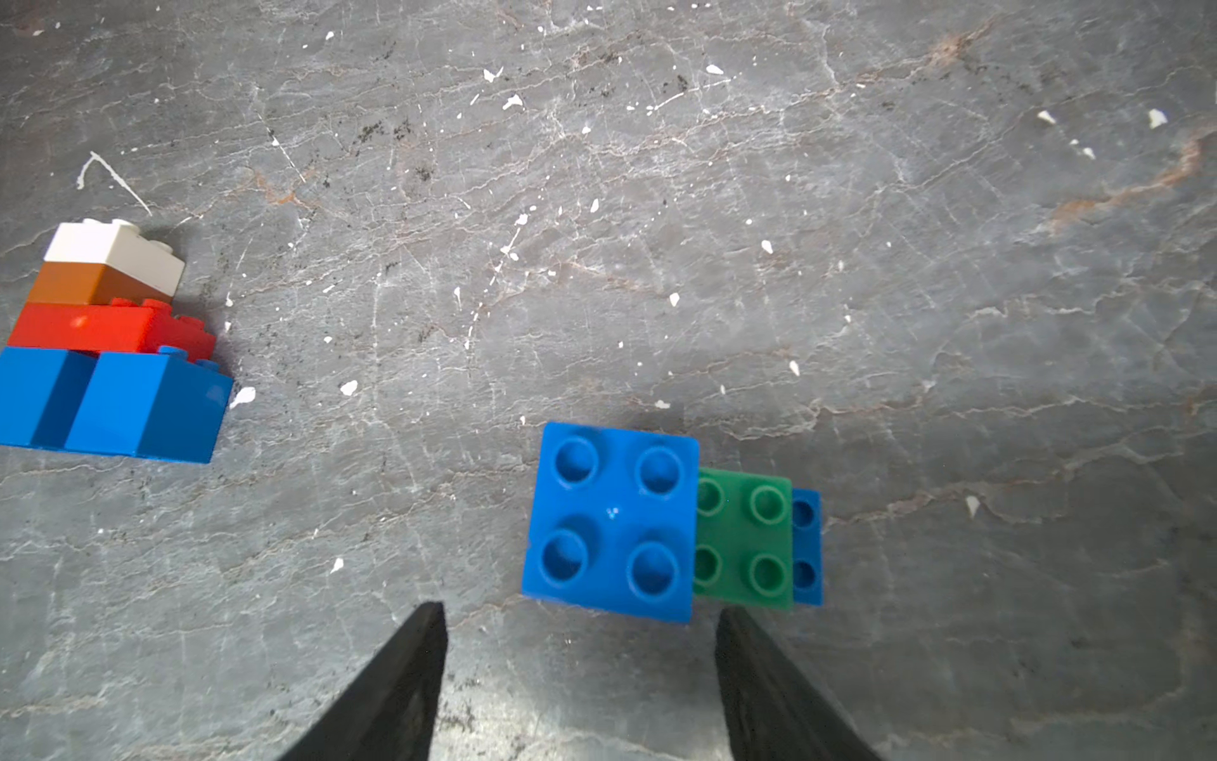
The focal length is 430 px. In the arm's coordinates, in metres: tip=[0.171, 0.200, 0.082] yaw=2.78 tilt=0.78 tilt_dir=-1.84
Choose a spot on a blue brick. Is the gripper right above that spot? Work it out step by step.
Blue brick: pixel (613, 520)
Going straight down, the gripper lands at: (605, 583)
Offset right in the image ≈ 0.006 m
Offset up in the image ≈ 0.020 m
Image right, in the arm's axes = (cos(yaw), sin(yaw)) = (cos(2.78), sin(2.78)) = (-0.935, 0.354)
Image up, in the arm's axes = (-sin(yaw), cos(yaw)) = (-0.354, -0.935)
Move = offset right × image right + offset up × image up = 0.006 × (-0.935, 0.354) + 0.020 × (-0.354, -0.935) = (-0.013, -0.017) m
Goal = tip + move = (0.171, 0.200) + (-0.013, -0.017) = (0.158, 0.183) m
Length of the move = √((-0.013)² + (-0.017)²) = 0.021 m
Lined up (within 0.02 m)? 0.021 ≥ 0.02, so no
